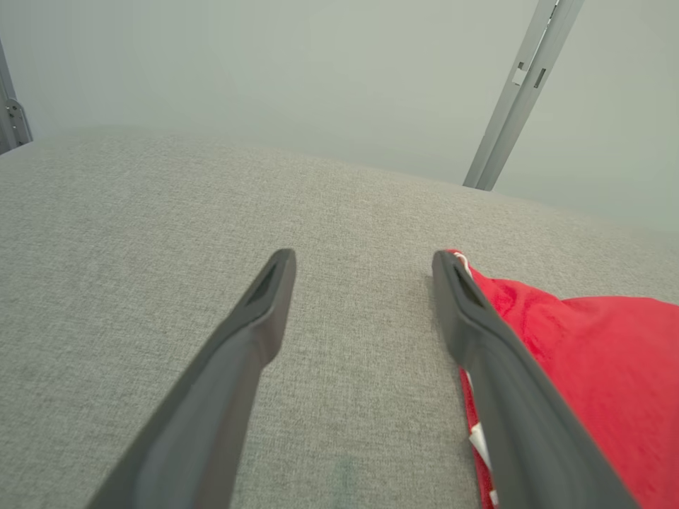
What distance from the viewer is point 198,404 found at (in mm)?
63

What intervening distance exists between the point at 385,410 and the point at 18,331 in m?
0.198

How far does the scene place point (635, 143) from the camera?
66.8cm

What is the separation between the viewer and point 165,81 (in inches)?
25.69

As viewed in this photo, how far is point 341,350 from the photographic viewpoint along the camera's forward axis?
204 millimetres

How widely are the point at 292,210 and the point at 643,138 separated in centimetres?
78.0

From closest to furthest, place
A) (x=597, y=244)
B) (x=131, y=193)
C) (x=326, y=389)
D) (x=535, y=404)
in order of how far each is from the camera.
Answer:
1. (x=535, y=404)
2. (x=326, y=389)
3. (x=131, y=193)
4. (x=597, y=244)

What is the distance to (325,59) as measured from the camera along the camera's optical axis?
2.005 feet

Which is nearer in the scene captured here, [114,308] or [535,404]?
[535,404]

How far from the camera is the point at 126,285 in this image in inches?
8.41

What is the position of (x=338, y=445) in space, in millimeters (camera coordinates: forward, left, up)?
(166, 0, -91)

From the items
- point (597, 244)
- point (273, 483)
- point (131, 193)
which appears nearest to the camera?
point (273, 483)

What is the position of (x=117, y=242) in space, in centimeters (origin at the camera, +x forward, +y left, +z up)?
(24.1, 15.4, 0.8)

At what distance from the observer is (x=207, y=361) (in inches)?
2.73

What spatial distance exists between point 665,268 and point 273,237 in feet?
1.350

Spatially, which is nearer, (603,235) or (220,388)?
(220,388)

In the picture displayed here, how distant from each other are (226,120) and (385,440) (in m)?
0.682

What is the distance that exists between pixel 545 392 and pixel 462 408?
0.465ft

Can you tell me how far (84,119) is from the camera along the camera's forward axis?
0.710m

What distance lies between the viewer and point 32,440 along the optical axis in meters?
0.147

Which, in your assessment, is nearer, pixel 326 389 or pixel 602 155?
pixel 326 389

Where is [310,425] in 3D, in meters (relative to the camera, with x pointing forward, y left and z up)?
(0.171, 0.014, -0.084)

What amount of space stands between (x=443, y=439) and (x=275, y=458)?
0.084 m
